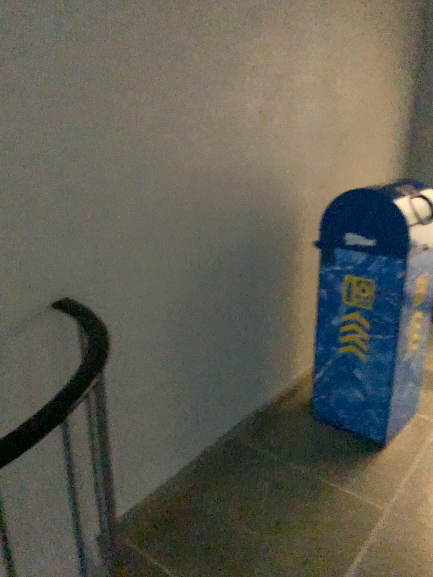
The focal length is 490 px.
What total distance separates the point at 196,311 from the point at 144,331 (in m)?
0.26

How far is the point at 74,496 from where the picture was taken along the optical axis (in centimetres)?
146

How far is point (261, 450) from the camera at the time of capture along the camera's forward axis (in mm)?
2076

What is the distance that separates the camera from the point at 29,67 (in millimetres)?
1102

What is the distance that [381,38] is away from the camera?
2484 mm

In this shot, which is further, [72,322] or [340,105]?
[340,105]

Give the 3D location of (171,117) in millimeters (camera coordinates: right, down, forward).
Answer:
(-134, -499, 1469)

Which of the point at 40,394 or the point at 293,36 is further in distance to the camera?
the point at 293,36

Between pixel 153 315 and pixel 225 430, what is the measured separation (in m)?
0.76

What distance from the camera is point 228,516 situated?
68.6 inches

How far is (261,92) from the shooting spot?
179 centimetres

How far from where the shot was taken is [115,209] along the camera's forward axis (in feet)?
4.49

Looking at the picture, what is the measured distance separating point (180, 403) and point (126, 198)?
0.81 m

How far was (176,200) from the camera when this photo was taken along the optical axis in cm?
156

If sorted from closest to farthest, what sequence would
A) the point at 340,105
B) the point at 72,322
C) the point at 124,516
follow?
the point at 72,322 < the point at 124,516 < the point at 340,105

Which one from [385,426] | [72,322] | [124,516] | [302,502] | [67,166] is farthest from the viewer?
[385,426]

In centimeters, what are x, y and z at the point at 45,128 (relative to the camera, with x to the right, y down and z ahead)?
(-41, -37, 116)

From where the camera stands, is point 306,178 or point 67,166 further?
point 306,178

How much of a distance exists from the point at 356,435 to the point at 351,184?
1.27 metres

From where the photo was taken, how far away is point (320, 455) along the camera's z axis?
2053 mm

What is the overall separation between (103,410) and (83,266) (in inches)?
16.8

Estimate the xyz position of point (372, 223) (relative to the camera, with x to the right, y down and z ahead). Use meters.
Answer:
(0.61, -0.23, 1.88)

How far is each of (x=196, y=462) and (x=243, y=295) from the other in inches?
27.5
